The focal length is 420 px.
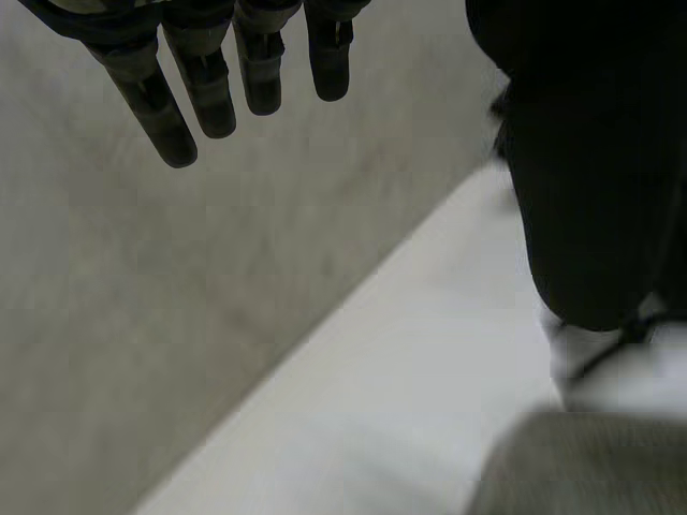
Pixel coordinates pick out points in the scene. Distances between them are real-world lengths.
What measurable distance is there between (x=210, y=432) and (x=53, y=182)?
410mm

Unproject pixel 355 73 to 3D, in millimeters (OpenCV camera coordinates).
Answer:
(22, -360, 805)

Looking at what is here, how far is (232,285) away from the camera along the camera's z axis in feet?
2.16

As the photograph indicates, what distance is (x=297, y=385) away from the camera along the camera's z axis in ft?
1.93

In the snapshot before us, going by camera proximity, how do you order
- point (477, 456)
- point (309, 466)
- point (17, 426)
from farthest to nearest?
1. point (17, 426)
2. point (309, 466)
3. point (477, 456)

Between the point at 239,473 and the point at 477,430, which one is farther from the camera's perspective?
the point at 239,473

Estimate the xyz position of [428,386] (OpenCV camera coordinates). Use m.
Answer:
(0.084, 0.126, 0.422)

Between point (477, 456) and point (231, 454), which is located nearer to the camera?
point (477, 456)

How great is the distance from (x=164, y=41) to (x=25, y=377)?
19.66 inches

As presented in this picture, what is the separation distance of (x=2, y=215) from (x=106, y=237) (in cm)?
11.5

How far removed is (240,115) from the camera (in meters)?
0.68

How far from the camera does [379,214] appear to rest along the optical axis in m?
0.82

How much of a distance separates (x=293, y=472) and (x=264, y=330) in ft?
0.93

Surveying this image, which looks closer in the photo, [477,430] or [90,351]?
[477,430]

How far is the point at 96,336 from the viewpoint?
1.831 ft

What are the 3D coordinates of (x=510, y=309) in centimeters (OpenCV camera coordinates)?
(17.6, 5.2, 44.7)

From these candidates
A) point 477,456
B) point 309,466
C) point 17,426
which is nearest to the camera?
point 477,456

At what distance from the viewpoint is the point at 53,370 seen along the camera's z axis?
0.53m

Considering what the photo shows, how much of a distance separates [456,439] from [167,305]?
17.44 inches

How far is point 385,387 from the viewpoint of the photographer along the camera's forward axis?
461 mm

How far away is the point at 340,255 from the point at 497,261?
29.9 centimetres

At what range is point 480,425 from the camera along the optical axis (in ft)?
1.13

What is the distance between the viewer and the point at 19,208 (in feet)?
1.71
